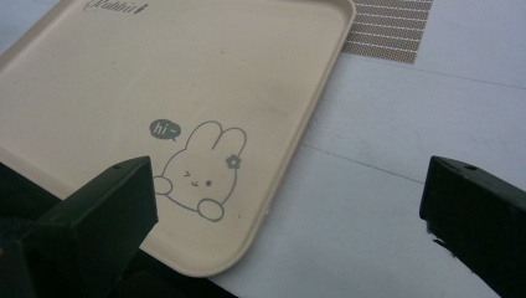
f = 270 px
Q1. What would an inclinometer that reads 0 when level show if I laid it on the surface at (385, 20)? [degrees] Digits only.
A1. 0

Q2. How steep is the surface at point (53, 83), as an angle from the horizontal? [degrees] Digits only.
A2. 0

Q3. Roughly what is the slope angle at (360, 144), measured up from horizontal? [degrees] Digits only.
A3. 0

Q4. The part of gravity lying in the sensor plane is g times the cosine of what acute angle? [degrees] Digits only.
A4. 60

